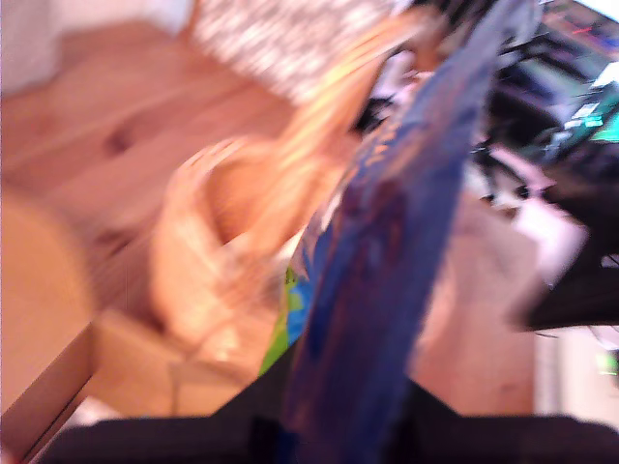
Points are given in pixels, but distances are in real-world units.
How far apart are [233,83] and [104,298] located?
0.45 meters

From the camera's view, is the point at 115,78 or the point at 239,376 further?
the point at 115,78

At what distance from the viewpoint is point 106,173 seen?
453mm

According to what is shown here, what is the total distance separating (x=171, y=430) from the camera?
0.06m

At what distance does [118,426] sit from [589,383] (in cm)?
54.5

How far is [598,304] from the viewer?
0.741 ft

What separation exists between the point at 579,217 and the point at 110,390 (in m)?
0.32

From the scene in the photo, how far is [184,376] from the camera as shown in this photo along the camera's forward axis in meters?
0.28

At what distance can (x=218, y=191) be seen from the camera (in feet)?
1.18

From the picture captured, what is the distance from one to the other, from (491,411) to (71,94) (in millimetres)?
576

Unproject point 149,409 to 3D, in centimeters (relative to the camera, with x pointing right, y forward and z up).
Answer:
(-11.5, 30.4, -11.9)

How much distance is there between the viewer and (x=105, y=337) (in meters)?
0.28

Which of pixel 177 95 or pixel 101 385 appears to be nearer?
pixel 101 385

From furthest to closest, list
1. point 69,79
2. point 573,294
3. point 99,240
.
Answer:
1. point 69,79
2. point 99,240
3. point 573,294

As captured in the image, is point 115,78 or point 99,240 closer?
point 99,240

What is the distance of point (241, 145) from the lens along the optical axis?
357 millimetres

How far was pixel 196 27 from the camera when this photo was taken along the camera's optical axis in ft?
2.38

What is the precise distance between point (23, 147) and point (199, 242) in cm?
29.6

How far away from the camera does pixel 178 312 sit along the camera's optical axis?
27.8cm

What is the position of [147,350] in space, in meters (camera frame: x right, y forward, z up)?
(-0.105, 0.274, -0.071)

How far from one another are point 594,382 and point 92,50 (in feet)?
2.48

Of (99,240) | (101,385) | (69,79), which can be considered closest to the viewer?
(101,385)

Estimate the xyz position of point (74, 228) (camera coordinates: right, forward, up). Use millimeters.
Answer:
(-214, 391, 8)
